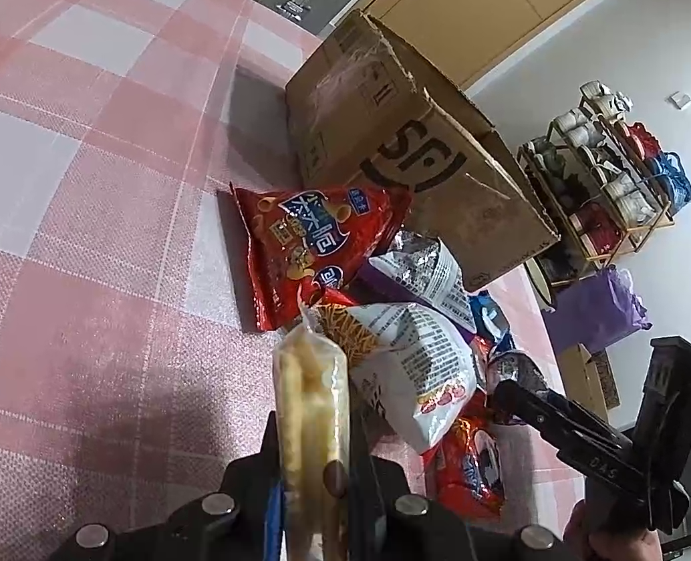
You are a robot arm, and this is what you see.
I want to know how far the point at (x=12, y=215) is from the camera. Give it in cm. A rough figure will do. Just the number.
16
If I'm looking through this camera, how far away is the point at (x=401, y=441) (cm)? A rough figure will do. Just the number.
27
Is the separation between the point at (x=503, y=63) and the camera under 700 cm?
Yes.
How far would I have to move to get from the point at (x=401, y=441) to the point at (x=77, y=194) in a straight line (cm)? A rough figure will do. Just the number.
26
